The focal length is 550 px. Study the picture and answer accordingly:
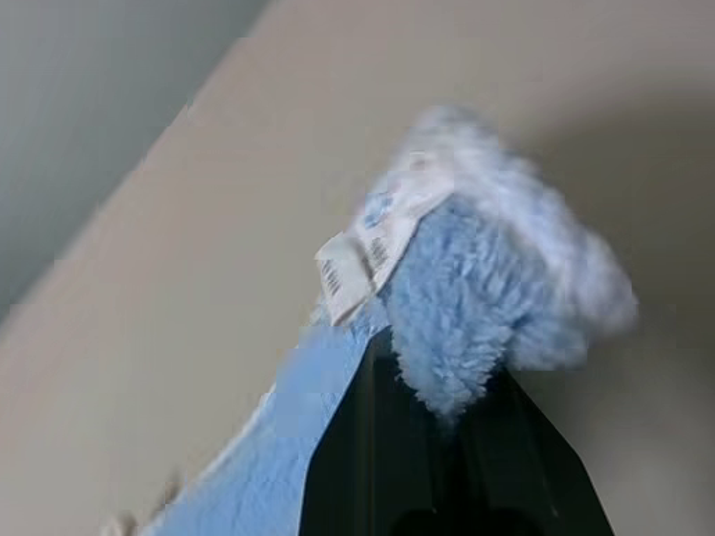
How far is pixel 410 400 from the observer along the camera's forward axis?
0.220ft

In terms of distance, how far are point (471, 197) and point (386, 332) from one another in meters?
0.03

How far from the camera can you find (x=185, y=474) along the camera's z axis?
0.23 m

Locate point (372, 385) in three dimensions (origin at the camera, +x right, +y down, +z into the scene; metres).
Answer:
(0.002, 0.015, 0.068)

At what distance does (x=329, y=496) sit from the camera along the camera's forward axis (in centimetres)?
6.3

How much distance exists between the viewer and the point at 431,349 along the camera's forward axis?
0.227ft

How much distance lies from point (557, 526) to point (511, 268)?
0.099 ft

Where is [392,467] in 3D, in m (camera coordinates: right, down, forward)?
(0.004, 0.023, 0.063)

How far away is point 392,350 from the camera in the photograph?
71 mm

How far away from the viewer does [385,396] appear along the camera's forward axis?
0.07 metres

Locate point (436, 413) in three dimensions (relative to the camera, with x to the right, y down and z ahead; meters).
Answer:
(0.010, 0.018, 0.067)

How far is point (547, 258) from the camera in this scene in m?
0.07

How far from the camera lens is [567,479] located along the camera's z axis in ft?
0.21

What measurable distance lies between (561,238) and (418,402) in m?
0.03

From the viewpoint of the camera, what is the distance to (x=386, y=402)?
0.07m
